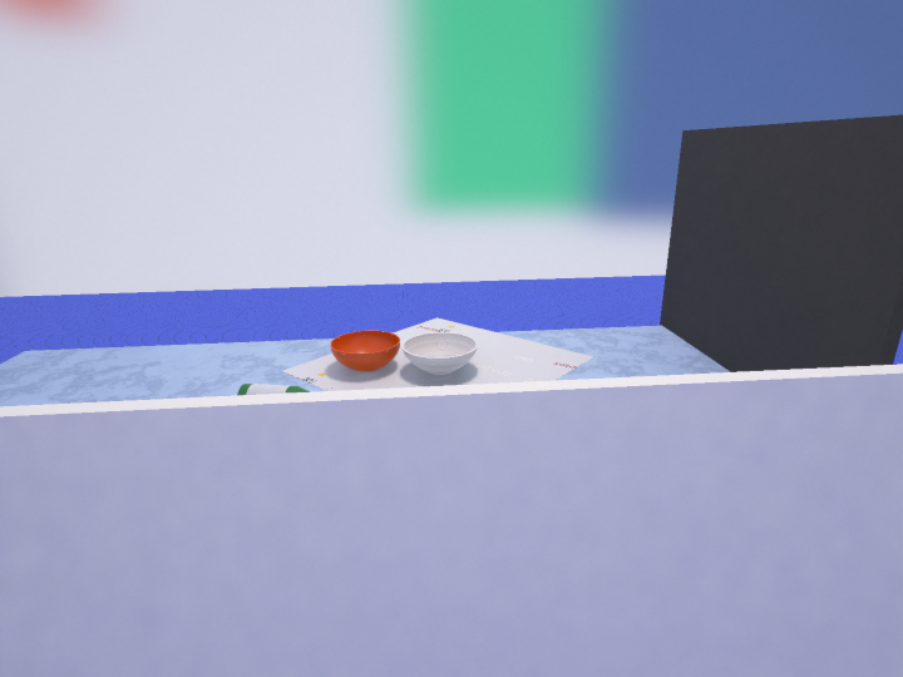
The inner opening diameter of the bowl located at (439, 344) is 13.7 centimeters.
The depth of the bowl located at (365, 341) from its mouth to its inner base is 5.0 centimeters.
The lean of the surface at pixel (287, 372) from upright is 89 degrees.
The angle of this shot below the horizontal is 19 degrees.
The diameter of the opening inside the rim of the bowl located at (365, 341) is 12.9 centimeters.
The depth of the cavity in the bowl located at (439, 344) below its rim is 4.4 centimeters.
